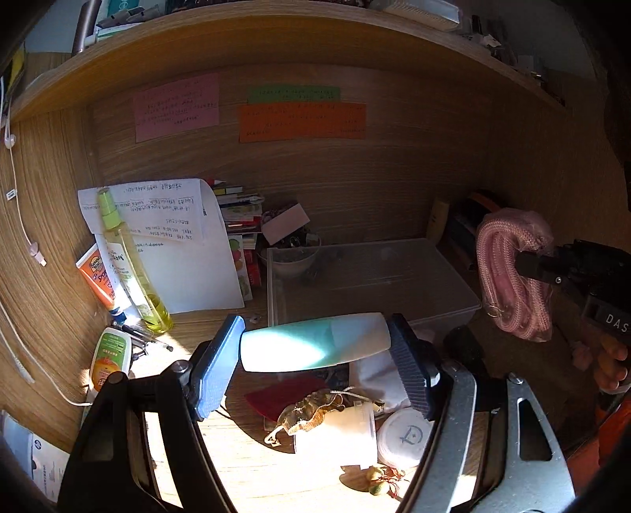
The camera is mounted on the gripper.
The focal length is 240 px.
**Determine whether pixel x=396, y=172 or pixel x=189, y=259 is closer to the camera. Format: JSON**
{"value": "pixel x=189, y=259"}

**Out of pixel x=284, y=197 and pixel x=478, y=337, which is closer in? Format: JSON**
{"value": "pixel x=478, y=337"}

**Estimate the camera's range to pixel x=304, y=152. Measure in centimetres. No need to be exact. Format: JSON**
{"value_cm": 37}

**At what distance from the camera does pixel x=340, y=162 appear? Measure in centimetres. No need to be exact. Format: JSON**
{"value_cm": 40}

